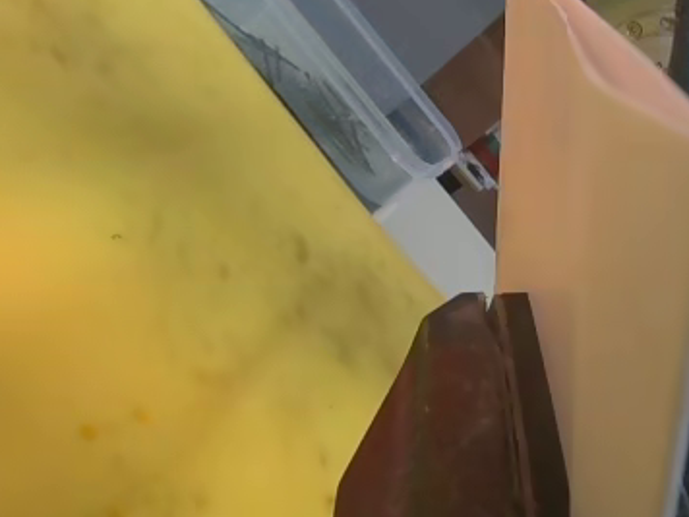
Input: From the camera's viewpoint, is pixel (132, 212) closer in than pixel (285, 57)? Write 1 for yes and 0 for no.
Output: 1
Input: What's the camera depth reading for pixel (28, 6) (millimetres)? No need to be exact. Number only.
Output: 319
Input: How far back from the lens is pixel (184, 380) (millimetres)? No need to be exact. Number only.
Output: 251
